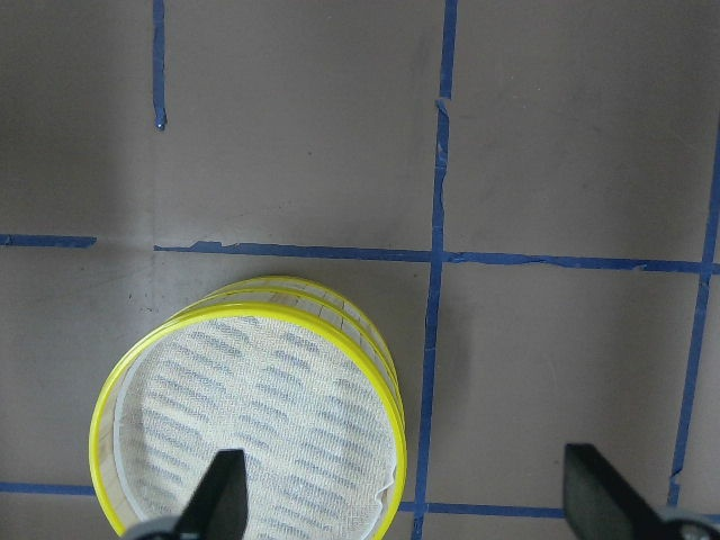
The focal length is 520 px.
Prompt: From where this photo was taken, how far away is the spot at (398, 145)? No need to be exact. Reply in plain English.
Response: The distance from the camera to the spot at (398, 145) comes out to 17 inches.

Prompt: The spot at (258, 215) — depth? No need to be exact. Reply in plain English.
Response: Measured from the camera, the spot at (258, 215) is 18 inches away.

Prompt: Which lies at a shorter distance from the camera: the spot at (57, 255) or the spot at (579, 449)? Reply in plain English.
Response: Of the spot at (57, 255) and the spot at (579, 449), nearest the camera position is the spot at (579, 449).

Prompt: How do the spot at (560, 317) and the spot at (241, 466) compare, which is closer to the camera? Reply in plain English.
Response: Of the two, the spot at (560, 317) and the spot at (241, 466), the one nearest the camera is the spot at (241, 466).

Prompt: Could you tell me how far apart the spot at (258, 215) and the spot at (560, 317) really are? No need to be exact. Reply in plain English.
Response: In the real scene, the spot at (258, 215) and the spot at (560, 317) are separated by 11 inches, point to point.

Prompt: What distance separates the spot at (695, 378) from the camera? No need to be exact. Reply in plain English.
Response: The estimated depth of the spot at (695, 378) from the camera is 18 inches.

